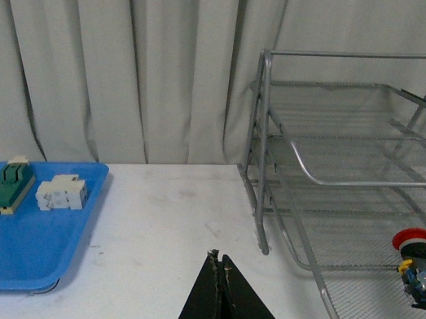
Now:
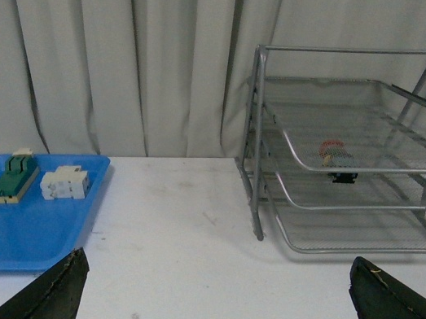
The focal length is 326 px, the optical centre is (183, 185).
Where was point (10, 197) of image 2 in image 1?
[4, 208]
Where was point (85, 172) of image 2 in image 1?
[82, 182]
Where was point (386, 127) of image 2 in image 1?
[396, 134]
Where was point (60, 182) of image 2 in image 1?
[57, 192]
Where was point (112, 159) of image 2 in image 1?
[111, 166]
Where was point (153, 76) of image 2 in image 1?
[153, 82]
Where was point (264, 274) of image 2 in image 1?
[270, 292]
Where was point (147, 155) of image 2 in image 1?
[146, 162]
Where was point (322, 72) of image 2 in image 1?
[329, 76]
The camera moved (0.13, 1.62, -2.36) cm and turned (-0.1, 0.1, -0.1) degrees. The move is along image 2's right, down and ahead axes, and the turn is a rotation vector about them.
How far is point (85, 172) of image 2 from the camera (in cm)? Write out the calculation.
Same point in image 1: (82, 182)
Lens distortion: small
With the camera's turn undone = (82, 182) rotated by (0.1, -0.1, 0.1) degrees = (81, 181)
Shift in y = 181 - 172 = 9 px, too small to triangulate
Estimated depth ≈ 59.6 cm
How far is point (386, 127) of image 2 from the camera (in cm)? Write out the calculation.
Same point in image 1: (396, 134)
Lens distortion: small
With the camera's turn undone = (396, 134) rotated by (0.1, -0.1, 0.1) degrees = (395, 134)
Shift in x = 395 - 386 = 9 px, too small to triangulate
Estimated depth ≈ 63.6 cm
